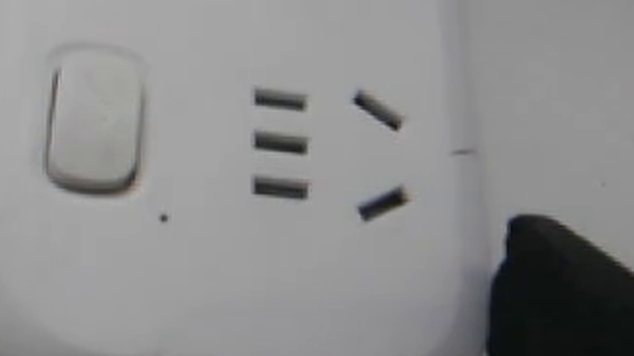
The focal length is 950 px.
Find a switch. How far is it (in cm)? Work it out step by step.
Position in the image: (95, 120)
Opposite edges: (51, 116), (139, 126)
Span in pixels = sqrt((139 - 51)^2 + (126 - 116)^2) = 89 px
True span ≈ 1.1 cm
Depth = focal length * true span / span in pixels = 950 * 1.1 / 89 = 11.7 cm
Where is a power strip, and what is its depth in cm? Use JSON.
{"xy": [220, 308], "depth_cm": 11.5}
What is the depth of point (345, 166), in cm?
12.6
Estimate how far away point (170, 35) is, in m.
0.130
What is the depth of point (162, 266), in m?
0.116
